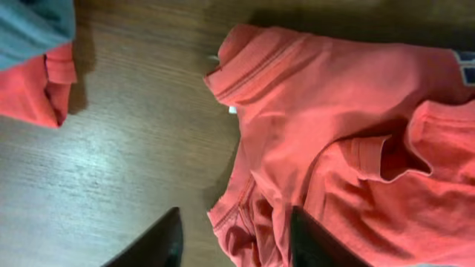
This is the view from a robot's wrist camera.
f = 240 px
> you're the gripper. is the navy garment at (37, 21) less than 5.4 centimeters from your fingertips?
no
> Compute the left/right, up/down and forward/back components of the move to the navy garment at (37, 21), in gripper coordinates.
left 7.3 centimeters, up 7.1 centimeters, forward 2.6 centimeters
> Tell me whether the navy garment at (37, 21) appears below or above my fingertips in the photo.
above
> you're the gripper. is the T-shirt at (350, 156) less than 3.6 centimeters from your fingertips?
no
